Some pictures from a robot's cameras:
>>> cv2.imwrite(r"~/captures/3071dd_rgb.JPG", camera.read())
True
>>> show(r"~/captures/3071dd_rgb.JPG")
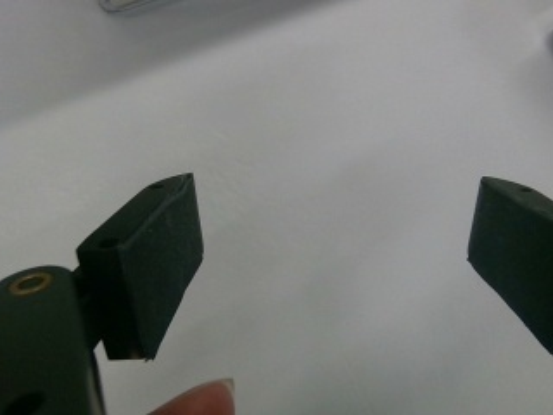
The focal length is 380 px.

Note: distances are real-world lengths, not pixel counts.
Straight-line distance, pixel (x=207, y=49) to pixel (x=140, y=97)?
The Euclidean distance from pixel (x=207, y=49) to pixel (x=140, y=97) measures 4.5 centimeters.

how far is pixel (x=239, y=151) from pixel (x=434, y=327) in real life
Measured in 3D, the distance from pixel (x=434, y=327) to pixel (x=239, y=151) is 12.2 centimeters.

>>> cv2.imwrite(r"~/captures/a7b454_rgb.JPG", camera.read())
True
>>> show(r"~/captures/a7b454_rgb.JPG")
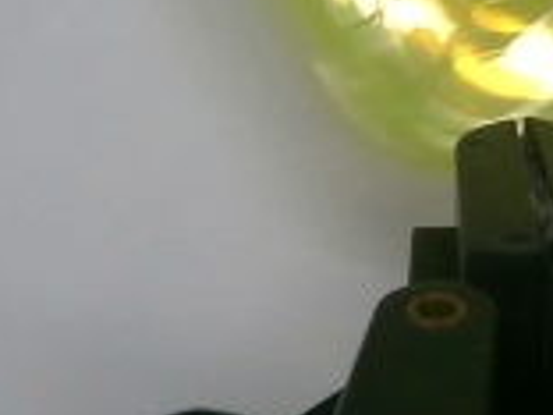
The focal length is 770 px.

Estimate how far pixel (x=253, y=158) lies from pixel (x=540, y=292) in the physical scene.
The vector from pixel (x=540, y=292) to pixel (x=253, y=158) has a length of 10.4 centimeters.

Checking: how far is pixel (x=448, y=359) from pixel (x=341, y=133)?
Between pixel (x=448, y=359) and pixel (x=341, y=133), the distance is 10.7 centimeters.

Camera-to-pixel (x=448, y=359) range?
The camera sees pixel (x=448, y=359) at a depth of 6.5 centimeters.

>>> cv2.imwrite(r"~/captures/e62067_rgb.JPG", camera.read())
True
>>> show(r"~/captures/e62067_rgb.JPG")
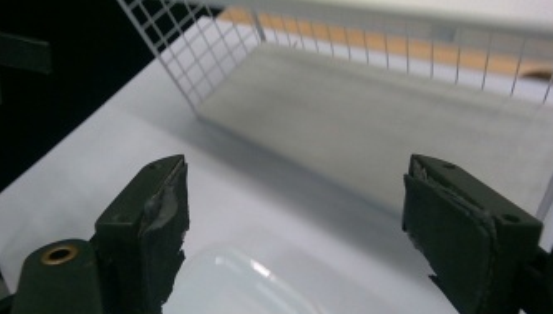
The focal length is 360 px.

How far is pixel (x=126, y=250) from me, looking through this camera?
Pixel (x=126, y=250) sits 6.9 centimeters from the camera.

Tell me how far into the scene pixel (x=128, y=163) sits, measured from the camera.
Measured from the camera, pixel (x=128, y=163) is 48.3 centimeters away.

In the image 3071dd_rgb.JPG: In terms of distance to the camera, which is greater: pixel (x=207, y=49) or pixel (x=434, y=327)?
Checking pixel (x=207, y=49) against pixel (x=434, y=327), the farther from the camera turns out to be pixel (x=207, y=49).

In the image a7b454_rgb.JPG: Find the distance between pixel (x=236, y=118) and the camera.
The estimated depth of pixel (x=236, y=118) from the camera is 17.7 centimeters.

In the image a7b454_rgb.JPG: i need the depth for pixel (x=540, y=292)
The camera sees pixel (x=540, y=292) at a depth of 7.7 centimeters.

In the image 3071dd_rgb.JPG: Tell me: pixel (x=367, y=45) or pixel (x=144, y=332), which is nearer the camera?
Comparing pixel (x=367, y=45) and pixel (x=144, y=332), the smaller distance from the camera belongs to pixel (x=144, y=332).

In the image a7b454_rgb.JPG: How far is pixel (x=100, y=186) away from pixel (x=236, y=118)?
The 3D distance between pixel (x=100, y=186) and pixel (x=236, y=118) comes to 3.3 centimeters.

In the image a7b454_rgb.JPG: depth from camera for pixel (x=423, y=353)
The depth at pixel (x=423, y=353) is 6.7 centimeters.

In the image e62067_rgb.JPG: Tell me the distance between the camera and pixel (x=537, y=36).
Pixel (x=537, y=36) lies at roughly 13.3 centimeters from the camera.

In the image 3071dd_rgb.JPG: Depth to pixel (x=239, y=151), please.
From where the picture was taken, pixel (x=239, y=151) is about 18.7 centimeters away.

